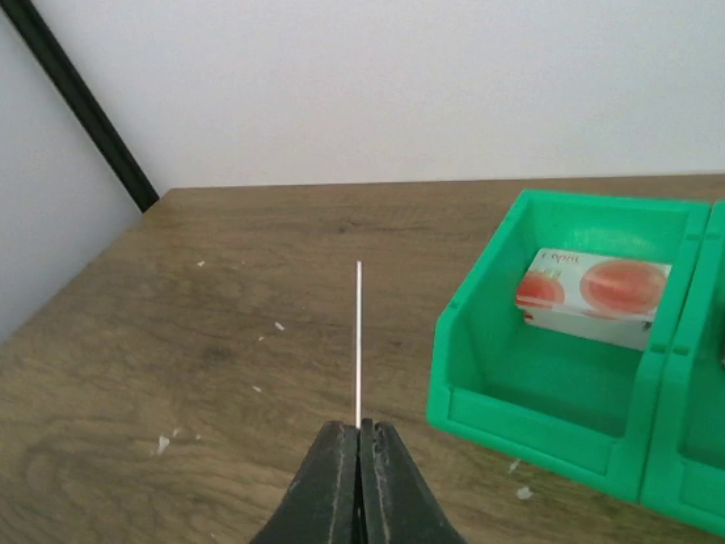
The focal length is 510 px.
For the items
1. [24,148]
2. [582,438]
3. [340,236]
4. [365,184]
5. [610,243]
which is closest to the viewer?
[582,438]

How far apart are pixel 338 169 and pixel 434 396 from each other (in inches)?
15.38

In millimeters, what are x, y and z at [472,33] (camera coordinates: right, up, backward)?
(98, 214, -456)

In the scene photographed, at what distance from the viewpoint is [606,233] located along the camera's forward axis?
1.187 ft

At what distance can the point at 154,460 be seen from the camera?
0.402 meters

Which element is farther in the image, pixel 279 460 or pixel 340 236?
pixel 340 236

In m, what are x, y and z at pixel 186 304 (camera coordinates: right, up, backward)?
(-0.192, -0.036, -0.554)

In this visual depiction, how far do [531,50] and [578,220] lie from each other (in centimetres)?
17.6

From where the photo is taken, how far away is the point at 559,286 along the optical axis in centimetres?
36.5

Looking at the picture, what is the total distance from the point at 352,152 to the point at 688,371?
0.448 meters

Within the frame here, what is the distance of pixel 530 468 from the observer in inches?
12.16

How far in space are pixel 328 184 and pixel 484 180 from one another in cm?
20.5

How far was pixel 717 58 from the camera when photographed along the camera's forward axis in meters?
0.395

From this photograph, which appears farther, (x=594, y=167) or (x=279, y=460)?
(x=594, y=167)

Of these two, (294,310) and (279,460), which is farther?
(294,310)

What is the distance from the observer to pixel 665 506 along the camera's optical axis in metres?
0.243

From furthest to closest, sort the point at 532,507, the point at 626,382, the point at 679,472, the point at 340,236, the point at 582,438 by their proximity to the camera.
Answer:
the point at 340,236 > the point at 626,382 > the point at 532,507 > the point at 582,438 > the point at 679,472

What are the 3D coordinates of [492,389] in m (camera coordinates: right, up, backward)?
(0.089, -0.081, -0.354)

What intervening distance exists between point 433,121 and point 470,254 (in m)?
0.157

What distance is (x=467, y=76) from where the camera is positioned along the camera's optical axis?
0.487m

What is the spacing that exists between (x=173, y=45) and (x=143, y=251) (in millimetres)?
266

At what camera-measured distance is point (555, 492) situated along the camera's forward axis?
0.295 meters

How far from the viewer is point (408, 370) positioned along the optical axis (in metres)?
0.394
